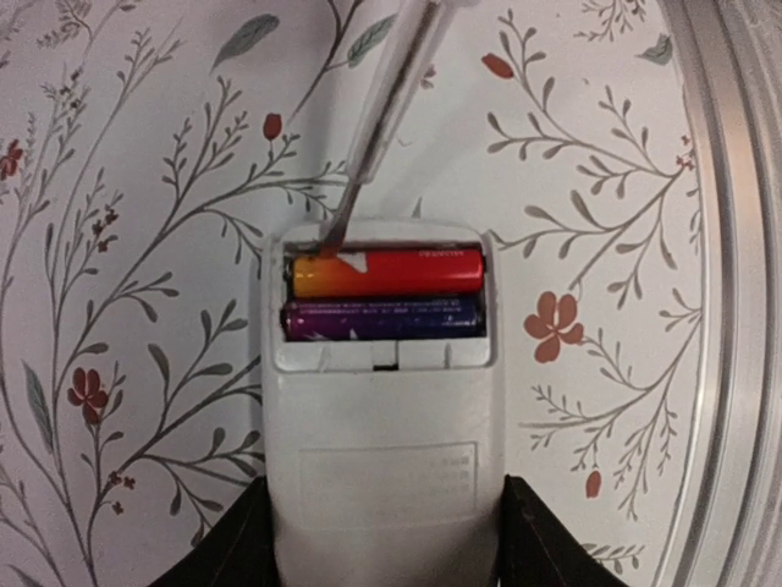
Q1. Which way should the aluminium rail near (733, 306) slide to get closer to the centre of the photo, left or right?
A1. Left

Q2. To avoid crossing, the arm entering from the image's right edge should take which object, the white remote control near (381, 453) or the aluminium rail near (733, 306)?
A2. The aluminium rail

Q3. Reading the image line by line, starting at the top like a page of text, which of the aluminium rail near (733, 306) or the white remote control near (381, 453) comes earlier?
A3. The aluminium rail

